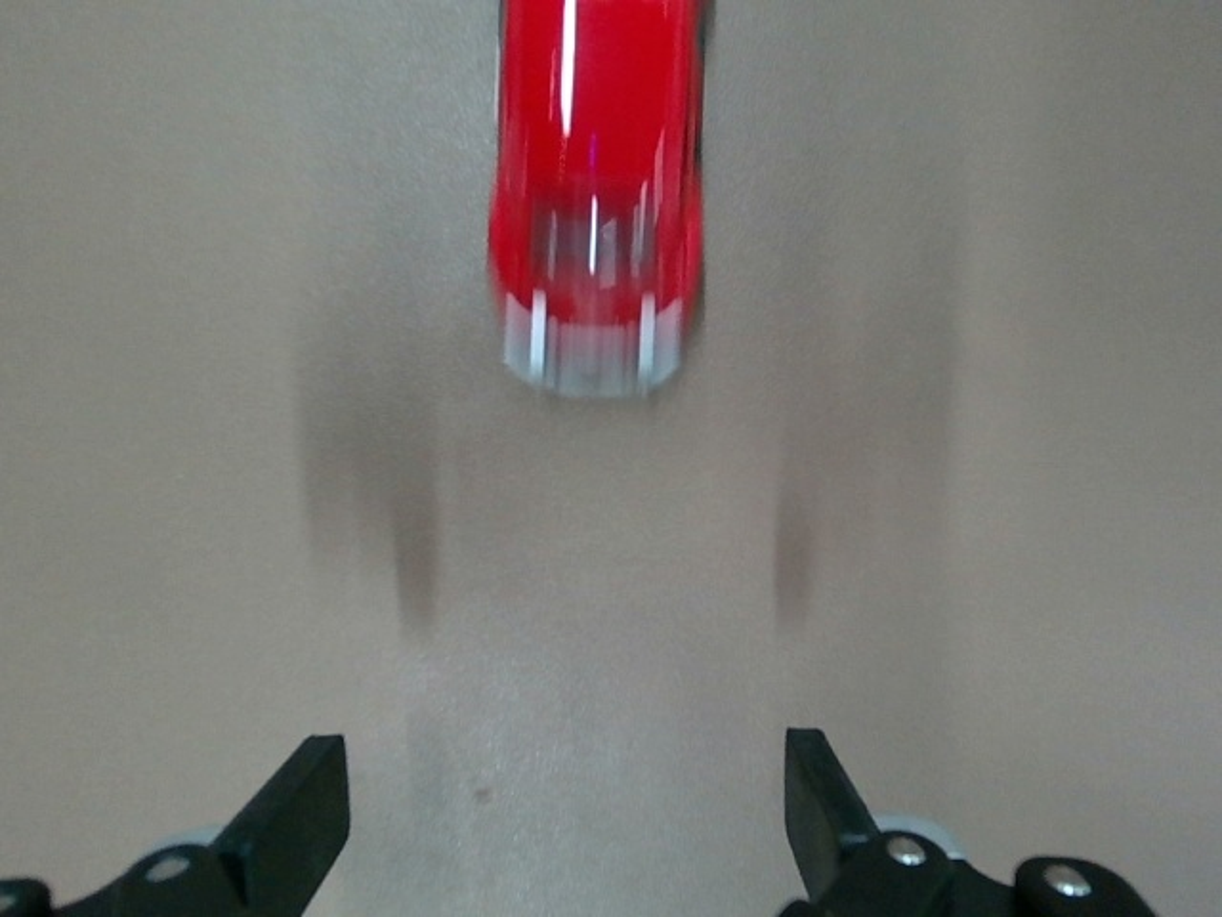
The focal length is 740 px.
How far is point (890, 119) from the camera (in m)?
0.169
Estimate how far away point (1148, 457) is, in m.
0.179
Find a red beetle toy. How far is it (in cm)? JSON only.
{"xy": [596, 195], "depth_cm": 14.8}
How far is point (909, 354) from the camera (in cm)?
17.5
